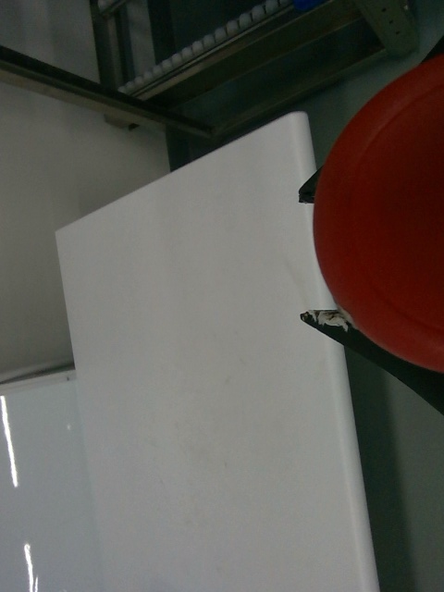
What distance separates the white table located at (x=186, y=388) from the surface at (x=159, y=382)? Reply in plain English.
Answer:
Just about 5.3 centimeters.
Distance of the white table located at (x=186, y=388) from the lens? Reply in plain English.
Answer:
Its depth is about 46.8 centimeters.
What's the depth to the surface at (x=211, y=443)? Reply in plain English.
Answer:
Approximately 45.0 centimeters.
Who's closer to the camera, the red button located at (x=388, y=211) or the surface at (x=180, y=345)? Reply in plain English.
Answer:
It's the red button located at (x=388, y=211).
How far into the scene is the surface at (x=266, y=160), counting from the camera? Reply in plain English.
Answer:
I'd estimate 36.7 centimeters.
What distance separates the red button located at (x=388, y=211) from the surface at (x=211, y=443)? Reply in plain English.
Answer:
They're about 43.8 centimeters apart.
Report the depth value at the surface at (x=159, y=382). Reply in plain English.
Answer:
The depth is 50.3 centimeters.
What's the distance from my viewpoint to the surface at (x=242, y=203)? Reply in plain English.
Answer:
The surface at (x=242, y=203) sits about 39.1 centimeters away.
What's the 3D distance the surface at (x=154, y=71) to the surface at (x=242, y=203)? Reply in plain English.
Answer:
My estimate is 86.5 centimeters.
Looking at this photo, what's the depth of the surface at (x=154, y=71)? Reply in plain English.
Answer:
104.3 centimeters.
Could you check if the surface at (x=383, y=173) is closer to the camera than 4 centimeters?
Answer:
No
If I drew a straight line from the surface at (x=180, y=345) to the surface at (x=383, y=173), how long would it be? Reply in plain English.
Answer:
Roughly 42.4 centimeters.
